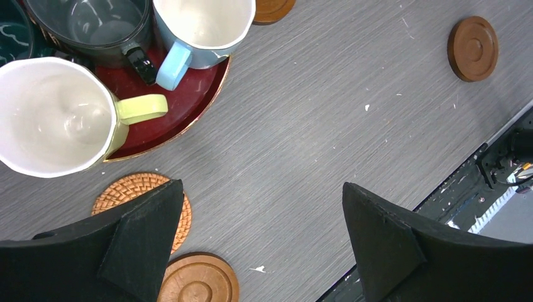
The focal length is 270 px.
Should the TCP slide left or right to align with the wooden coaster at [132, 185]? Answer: Left
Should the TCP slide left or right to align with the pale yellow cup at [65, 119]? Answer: Left
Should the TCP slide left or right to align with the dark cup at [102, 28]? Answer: Left
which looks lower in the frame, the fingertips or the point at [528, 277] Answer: The point at [528, 277]
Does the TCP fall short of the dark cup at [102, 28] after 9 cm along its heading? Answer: Yes
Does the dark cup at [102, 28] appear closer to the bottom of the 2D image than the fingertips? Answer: No
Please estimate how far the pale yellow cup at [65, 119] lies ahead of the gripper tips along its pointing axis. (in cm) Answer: Around 11.7 cm
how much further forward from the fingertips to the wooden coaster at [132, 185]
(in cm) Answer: Around 8.7 cm
